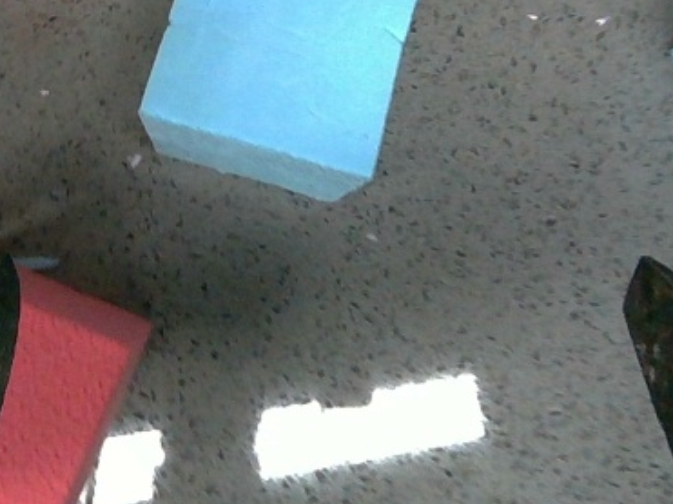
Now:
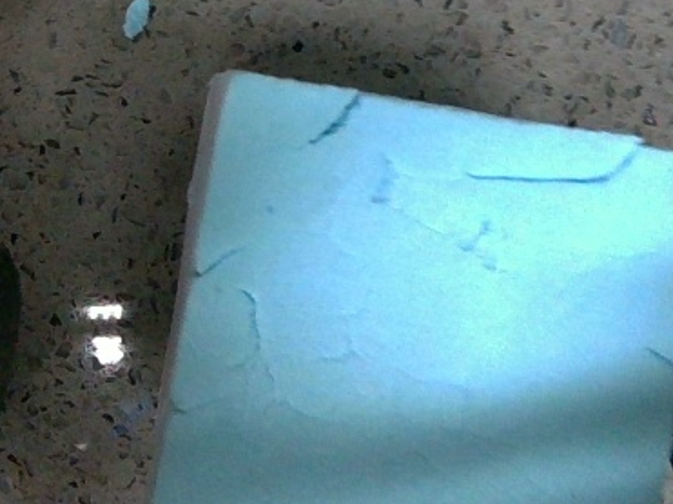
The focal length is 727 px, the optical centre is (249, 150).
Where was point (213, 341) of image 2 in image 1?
out of view
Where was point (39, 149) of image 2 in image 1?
[108, 7]
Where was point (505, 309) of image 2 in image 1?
[319, 2]
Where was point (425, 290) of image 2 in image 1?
out of view
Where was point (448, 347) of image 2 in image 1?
[293, 15]
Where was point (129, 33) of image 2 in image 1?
out of view
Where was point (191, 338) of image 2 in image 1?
out of view
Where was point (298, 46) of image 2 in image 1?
out of view
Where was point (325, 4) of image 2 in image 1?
out of view
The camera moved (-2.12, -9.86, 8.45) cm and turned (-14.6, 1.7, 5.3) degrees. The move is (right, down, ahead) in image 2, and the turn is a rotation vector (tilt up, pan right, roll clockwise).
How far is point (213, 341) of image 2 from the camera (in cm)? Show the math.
Same point in image 1: out of view, so can't triangulate
Depth by eye ≈ 7.7 cm
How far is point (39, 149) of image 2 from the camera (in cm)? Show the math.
Same point in image 1: (108, 7)
Lens distortion: small
Without the rotation = (108, 7) rotated by (14.6, -1.7, -5.3) degrees = (49, -185)
Disparity in y = -185 - 149 = -334 px
Pixels from centre = -185 - 150 = -335 px
Depth = (focal length · move down - pixels from centre · move ahead) / disparity = (727 · (-9.86) - (-335) · 8.45) / (-334) = (-7168.22 - (-2830.75)) / (-334) = -4337.47 / (-334) = 13.0 cm
